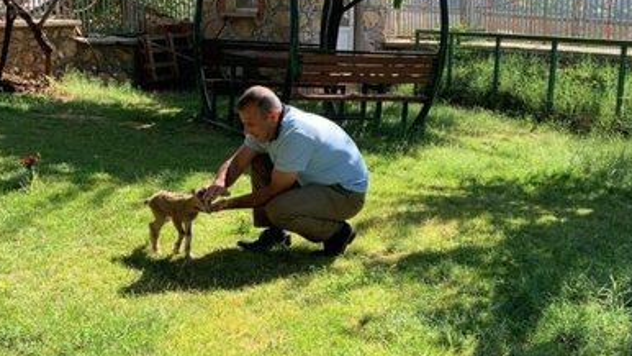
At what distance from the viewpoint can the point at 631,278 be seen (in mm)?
5028

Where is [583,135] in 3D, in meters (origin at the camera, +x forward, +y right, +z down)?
(11.70, 3.53, -0.56)

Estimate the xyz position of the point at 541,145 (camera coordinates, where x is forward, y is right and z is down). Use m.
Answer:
(10.41, 2.64, -0.38)

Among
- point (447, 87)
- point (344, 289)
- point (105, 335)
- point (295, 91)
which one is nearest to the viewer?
point (105, 335)

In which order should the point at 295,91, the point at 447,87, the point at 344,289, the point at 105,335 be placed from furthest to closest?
the point at 447,87
the point at 295,91
the point at 344,289
the point at 105,335

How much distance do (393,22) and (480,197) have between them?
1347 cm

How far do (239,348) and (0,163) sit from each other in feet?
15.2

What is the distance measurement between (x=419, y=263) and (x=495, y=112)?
8.59 m

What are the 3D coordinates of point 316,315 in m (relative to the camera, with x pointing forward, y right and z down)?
(4.49, 0.00, 0.70)

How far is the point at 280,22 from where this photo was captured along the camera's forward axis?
55.2 ft

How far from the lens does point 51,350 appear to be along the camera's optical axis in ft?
13.0

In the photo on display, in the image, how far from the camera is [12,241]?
18.2 ft

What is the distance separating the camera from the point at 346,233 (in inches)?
218

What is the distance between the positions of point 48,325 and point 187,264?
1141mm

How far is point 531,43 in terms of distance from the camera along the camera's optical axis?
1636 cm

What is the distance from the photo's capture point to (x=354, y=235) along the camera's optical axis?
5874 mm

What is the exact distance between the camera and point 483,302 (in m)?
4.73

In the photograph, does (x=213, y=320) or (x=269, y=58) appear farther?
(x=269, y=58)

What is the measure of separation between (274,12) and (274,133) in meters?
12.1

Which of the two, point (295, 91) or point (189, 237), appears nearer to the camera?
point (189, 237)

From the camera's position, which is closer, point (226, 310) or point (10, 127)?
point (226, 310)

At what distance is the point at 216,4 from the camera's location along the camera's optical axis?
692 inches

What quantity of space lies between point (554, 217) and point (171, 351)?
3.87 meters
